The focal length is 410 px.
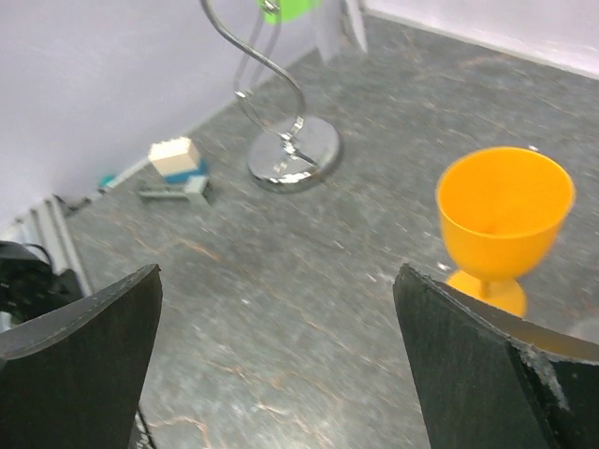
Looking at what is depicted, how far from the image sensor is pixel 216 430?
39.7 centimetres

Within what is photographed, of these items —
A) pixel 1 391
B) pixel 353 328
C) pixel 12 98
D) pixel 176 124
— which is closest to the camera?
pixel 1 391

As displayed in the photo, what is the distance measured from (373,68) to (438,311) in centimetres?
66.4

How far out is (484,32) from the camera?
67.0 centimetres

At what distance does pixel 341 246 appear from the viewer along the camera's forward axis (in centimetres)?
49.3

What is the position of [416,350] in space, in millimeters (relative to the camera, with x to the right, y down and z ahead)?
(36, 39, 127)

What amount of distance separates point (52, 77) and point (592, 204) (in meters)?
0.761

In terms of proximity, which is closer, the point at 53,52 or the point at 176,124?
the point at 53,52

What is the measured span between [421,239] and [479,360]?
1.301 feet

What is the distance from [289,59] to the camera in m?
0.814

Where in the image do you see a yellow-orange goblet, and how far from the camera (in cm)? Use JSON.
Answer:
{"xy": [504, 211], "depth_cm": 34.7}

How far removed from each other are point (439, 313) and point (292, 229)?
1.390 feet

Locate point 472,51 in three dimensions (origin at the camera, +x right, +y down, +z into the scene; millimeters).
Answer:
(275, -275, 655)

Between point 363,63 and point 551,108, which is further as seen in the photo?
point 363,63

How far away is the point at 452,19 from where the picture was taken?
0.707m

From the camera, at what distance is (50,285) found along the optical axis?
450 mm

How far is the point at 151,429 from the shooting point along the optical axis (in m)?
0.413

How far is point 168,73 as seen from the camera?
2.403 feet
